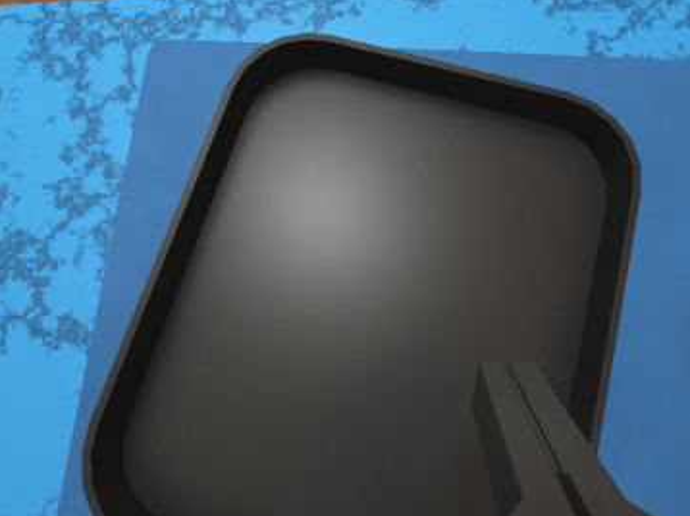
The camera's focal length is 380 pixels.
The end effector reaches the spot at (351,158) with its fingertips after moving 0.054 metres left, 0.046 metres up and 0.155 metres forward.
The separation between the fingertips and the tray at (357,326) measures 0.113 metres.
From the lens, the spot at (239,264) is about 0.229 metres away.
